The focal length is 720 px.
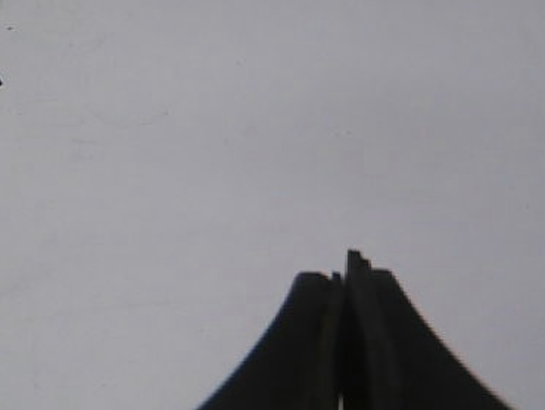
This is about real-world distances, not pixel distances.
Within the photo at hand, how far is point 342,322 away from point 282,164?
0.824ft

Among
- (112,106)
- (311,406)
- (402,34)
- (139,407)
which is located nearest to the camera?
(311,406)

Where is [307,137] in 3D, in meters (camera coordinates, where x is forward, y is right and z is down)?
(0.369, 0.018, -0.034)

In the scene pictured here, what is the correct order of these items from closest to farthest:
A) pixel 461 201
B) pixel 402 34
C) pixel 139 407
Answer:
pixel 139 407
pixel 461 201
pixel 402 34

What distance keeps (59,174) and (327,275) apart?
13.8cm

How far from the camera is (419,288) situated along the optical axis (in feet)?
1.083

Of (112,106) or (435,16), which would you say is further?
(435,16)

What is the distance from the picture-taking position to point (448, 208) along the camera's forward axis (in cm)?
35.0

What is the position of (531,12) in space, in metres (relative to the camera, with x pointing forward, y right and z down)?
(0.415, 0.154, -0.115)

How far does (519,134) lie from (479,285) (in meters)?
0.092

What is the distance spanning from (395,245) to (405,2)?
0.161m

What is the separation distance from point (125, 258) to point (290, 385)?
0.258 m

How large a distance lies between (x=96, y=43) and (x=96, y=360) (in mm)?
174

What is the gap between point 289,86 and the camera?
38.6 cm

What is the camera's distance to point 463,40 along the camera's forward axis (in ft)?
1.325

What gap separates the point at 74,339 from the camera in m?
0.318

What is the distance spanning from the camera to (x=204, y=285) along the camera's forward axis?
330 mm

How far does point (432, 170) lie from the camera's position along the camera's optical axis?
0.361 meters

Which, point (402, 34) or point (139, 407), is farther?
point (402, 34)

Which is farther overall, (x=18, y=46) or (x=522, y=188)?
(x=18, y=46)

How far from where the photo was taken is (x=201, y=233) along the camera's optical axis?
1.122 feet

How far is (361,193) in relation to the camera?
354 mm

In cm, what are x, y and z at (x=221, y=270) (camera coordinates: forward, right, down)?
(33.3, -2.3, 2.9)
